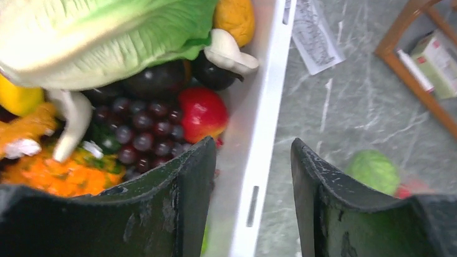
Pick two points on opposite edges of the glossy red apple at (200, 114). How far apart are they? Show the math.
Real span ≈ 5.8 cm
Edge pixels: (182, 116), (228, 111)
Span in pixels = √((228 - 182)² + (116 - 111)²) = 46 px
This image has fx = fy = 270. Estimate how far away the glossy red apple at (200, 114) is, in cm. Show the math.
Distance from the camera = focal length × real span / span in pixels = 270 × 5.8 / 46 = 34.0 cm
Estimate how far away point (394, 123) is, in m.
0.514
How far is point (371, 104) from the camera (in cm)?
50.1
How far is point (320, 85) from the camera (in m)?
0.467
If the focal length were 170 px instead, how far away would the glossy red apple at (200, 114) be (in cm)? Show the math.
Distance from the camera = focal length × real span / span in pixels = 170 × 5.8 / 46 = 21.4 cm
